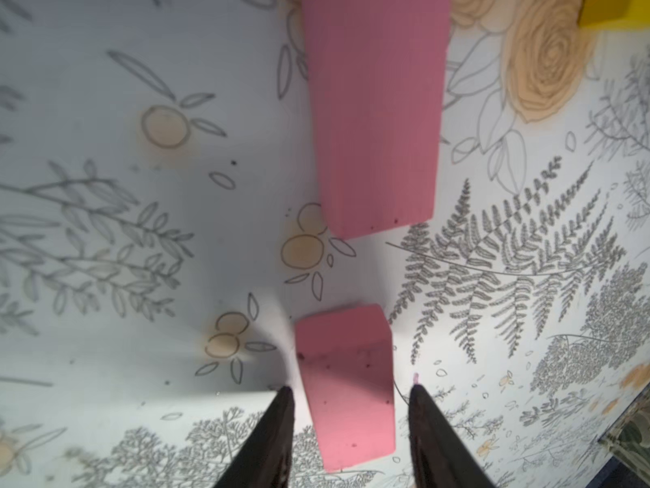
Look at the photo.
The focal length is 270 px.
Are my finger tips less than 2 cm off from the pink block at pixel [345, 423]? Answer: Yep.
